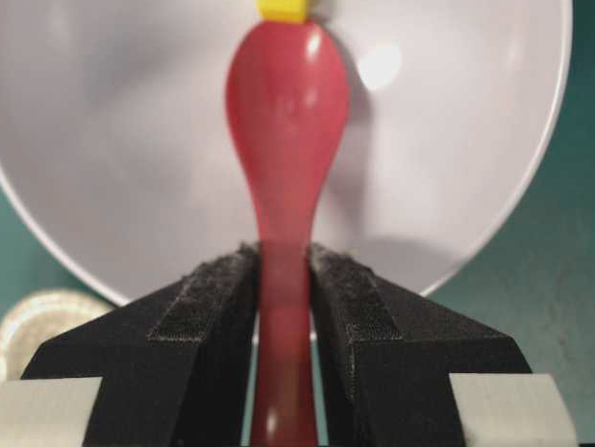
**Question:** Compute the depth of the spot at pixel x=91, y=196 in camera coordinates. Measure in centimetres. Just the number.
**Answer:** 19.0

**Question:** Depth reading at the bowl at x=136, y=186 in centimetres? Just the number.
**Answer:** 20.0

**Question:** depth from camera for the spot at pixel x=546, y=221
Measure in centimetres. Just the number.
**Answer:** 21.5

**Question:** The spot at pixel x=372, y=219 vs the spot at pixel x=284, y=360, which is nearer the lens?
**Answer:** spot at pixel x=284, y=360

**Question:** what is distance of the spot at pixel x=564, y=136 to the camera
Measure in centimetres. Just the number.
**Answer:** 21.0

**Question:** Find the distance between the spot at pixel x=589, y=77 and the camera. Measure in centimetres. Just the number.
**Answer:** 20.5

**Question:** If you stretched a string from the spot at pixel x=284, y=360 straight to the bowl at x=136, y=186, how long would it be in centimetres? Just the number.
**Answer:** 8.4

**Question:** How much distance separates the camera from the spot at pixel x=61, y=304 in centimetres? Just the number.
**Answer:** 22.1

